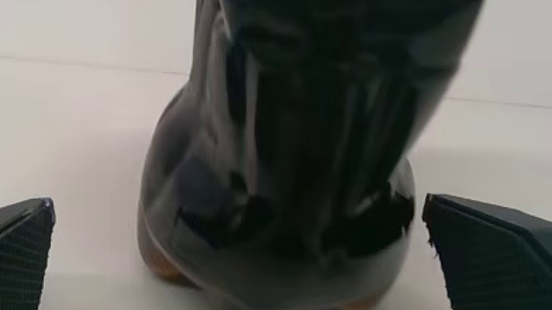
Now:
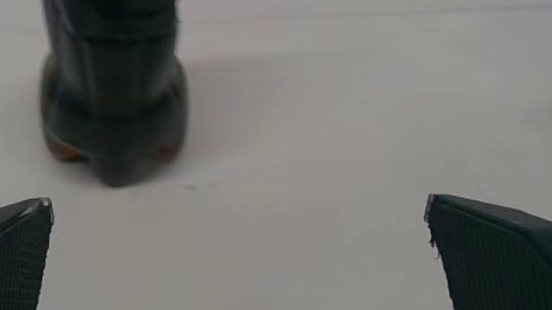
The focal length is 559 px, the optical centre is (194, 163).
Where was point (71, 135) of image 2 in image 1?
[183, 246]
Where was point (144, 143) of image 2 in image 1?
[323, 289]
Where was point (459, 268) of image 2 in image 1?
on the gripper
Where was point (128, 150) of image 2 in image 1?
[290, 298]
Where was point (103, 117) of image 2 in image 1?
[255, 225]
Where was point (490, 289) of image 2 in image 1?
on the gripper
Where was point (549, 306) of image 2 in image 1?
on the gripper
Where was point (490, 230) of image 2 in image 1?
on the gripper
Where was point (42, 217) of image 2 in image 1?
on the gripper
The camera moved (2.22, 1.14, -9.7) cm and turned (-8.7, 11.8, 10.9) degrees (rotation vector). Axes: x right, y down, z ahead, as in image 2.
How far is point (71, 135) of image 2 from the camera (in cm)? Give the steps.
Match in image 1: (183, 246)
Lens distortion: small
With the camera's turn undone = (183, 246) rotated by (8.7, -11.8, -10.9) degrees = (75, 173)
Parallax in y = 173 - 135 = 38 px
Pixels from centre = 173 - 163 = 10 px
Depth = (focal length * move down - pixels from centre * move ahead) / parallax = (559 * 1.14 - 10 * (-9.7)) / 38 = (637.26 - (-97)) / 38 = 734.26 / 38 = 19.3 cm
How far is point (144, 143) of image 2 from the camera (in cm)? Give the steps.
Match in image 1: (323, 289)
Lens distortion: small
With the camera's turn undone = (323, 289) rotated by (8.7, -11.8, -10.9) degrees = (217, 185)
Parallax in x = 217 - 144 = 73 px
Pixels from centre = 217 - 194 = 23 px
Depth = (focal length * move right - pixels from centre * move ahead) / parallax = (559 * 2.22 - 23 * (-9.7)) / 73 = (1240.98 - (-223.1)) / 73 = 1464.08 / 73 = 20.1 cm
